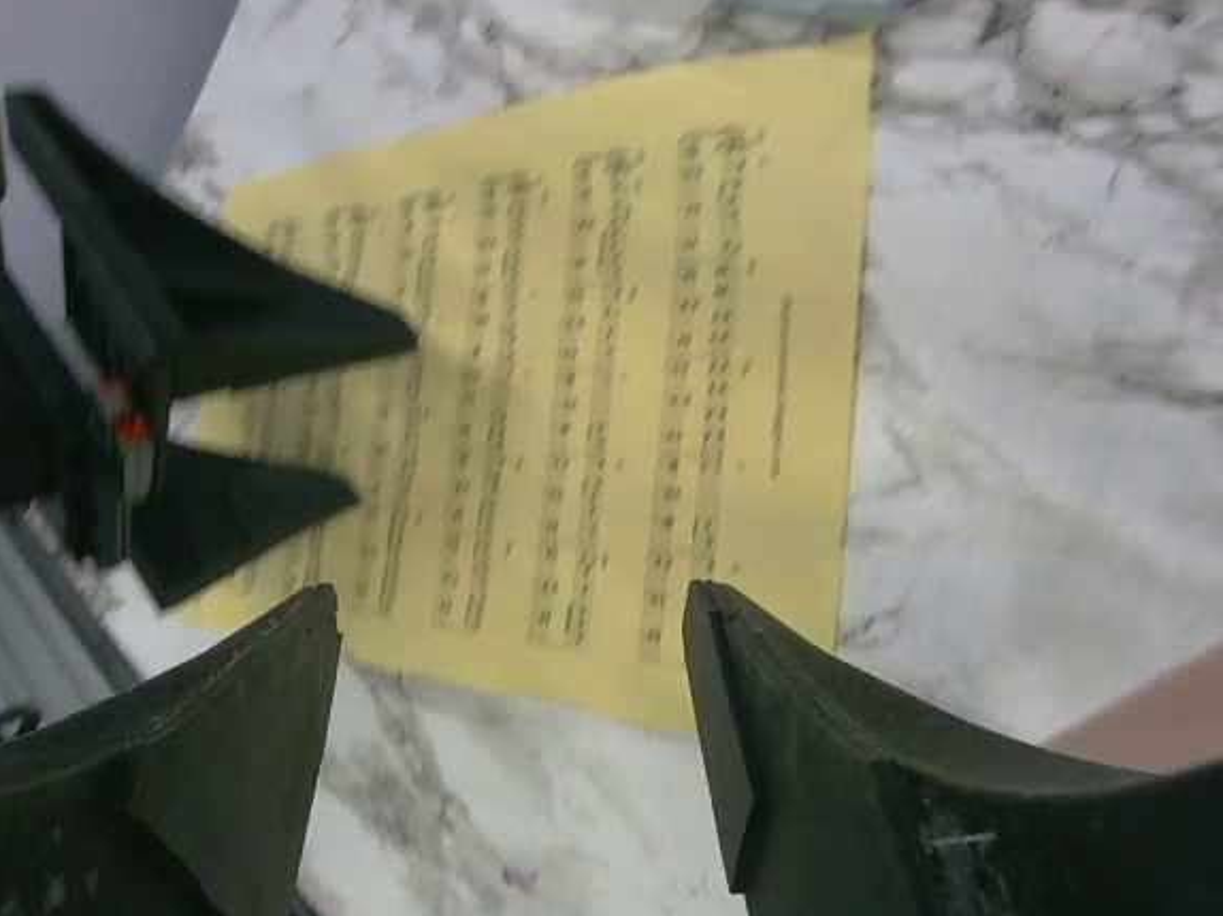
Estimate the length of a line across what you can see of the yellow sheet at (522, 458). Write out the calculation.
Physical span ≈ 21.3 cm
Edge pixels: (507, 691), (546, 100)
Span in the image = sqrt((546 - 507)^2 + (691 - 100)^2) = 592 px
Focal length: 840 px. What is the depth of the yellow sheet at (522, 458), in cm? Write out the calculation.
Distance = focal length * physical span / span in the image = 840 * 21.3 / 592 = 30.2 cm
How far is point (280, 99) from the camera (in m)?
0.393
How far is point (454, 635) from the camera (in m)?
0.300
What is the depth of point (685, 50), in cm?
27.6
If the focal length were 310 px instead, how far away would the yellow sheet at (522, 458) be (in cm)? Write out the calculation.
Distance = focal length * physical span / span in the image = 310 * 21.3 / 592 = 11.2 cm
